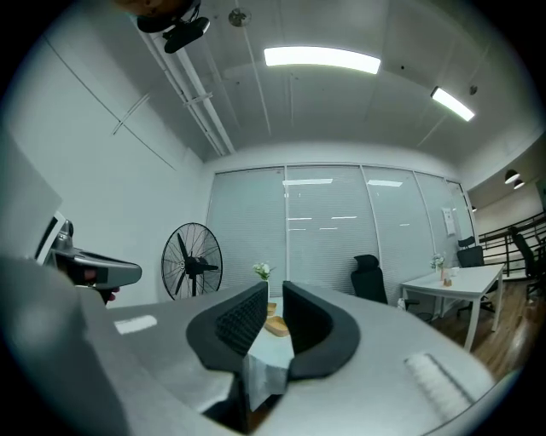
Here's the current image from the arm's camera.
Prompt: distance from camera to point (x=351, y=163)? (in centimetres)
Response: 161

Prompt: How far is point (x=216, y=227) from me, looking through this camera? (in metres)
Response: 1.62

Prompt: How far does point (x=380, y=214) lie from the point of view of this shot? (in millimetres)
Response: 1371

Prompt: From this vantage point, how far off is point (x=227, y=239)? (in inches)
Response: 61

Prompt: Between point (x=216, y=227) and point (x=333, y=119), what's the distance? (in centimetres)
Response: 272

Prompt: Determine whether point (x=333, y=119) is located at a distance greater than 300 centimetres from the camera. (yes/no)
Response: no

